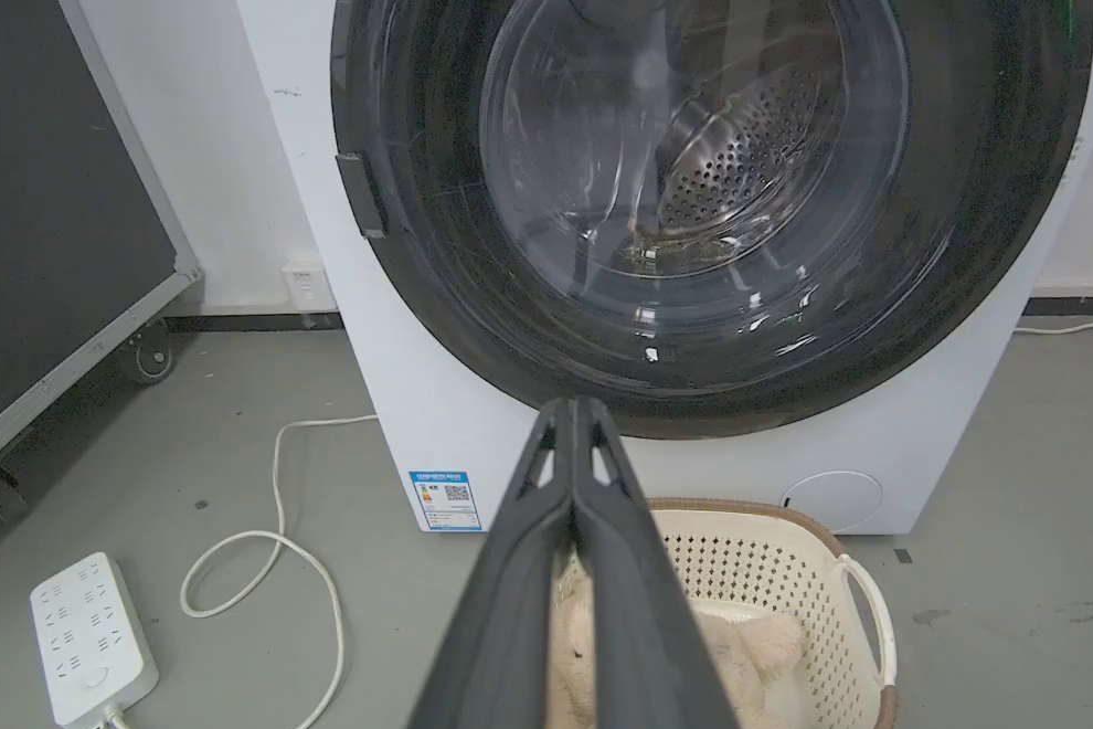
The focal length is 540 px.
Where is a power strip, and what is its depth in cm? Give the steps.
Pixel: (99, 666)
Opposite edges: (43, 665), (141, 629)
Apparent span = sqrt((141 - 43)^2 + (665 - 629)^2) = 104 px
Physical span ≈ 11.3 cm
Distance from the camera = focal length * physical span / apparent span = 540 * 11.3 / 104 = 58.7 cm
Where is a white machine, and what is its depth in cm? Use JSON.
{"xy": [688, 208], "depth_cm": 46.0}
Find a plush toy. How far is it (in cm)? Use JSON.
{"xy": [756, 647], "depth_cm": 50.5}
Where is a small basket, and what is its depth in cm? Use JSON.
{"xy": [762, 561], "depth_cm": 57.0}
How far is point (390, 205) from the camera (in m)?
0.399
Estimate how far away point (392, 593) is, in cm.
65.7
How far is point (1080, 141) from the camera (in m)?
0.367
